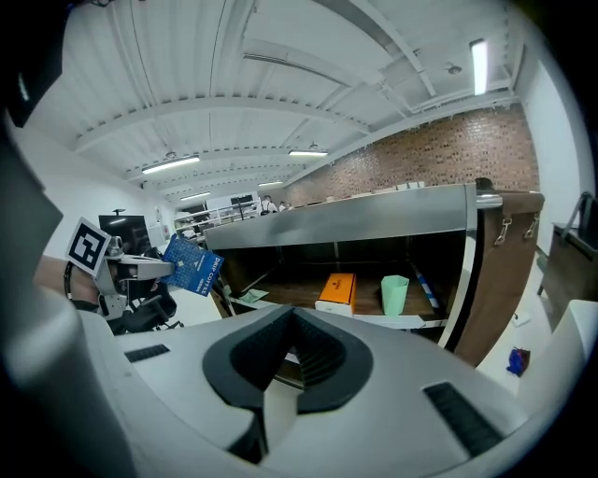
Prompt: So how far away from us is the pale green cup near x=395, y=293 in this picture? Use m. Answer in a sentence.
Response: From the lens, the pale green cup near x=395, y=293 is about 0.280 metres away.

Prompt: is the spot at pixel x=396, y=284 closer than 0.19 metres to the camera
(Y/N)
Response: N.

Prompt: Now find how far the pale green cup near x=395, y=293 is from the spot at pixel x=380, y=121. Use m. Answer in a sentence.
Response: The 3D distance between the spot at pixel x=380, y=121 and the pale green cup near x=395, y=293 comes to 4.031 metres.

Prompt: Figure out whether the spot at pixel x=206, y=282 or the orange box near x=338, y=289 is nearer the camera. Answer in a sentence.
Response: Of the orange box near x=338, y=289 and the spot at pixel x=206, y=282, the one in front from the camera's view is the spot at pixel x=206, y=282.

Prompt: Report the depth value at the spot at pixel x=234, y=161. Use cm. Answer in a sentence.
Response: The range from the camera to the spot at pixel x=234, y=161 is 356.1 centimetres.

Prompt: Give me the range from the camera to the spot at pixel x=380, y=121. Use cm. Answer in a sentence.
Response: In this image, the depth of the spot at pixel x=380, y=121 is roughly 248.5 centimetres.

